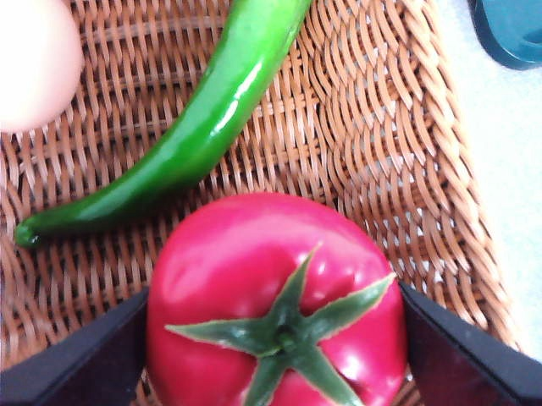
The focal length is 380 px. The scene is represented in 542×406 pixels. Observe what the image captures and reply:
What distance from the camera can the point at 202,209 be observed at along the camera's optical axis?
11.6 cm

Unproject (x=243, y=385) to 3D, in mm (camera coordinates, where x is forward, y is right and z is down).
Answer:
(97, -9, 46)

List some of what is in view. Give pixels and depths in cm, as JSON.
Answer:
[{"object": "long green pepper", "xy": [212, 110], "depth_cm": 14.7}, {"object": "pale pinkish fruit", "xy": [30, 58], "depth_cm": 13.1}, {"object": "glossy red tomato", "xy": [254, 262], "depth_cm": 9.9}]

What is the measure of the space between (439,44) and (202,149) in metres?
0.093

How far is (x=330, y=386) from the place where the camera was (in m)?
0.097

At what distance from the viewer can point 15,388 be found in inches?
2.78

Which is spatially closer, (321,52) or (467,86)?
(321,52)

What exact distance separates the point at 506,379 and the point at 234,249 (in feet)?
0.211

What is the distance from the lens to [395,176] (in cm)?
14.9

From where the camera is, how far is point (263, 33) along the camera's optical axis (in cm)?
15.0

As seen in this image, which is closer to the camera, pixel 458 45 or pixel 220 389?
pixel 220 389

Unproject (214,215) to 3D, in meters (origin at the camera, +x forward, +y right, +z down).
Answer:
(0.110, -0.018, 0.003)

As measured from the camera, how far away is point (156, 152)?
145 millimetres

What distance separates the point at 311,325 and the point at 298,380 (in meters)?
0.014

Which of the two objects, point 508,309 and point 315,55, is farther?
point 315,55

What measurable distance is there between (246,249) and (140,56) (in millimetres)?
119

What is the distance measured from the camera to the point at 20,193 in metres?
0.157

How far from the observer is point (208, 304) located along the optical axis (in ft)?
0.320
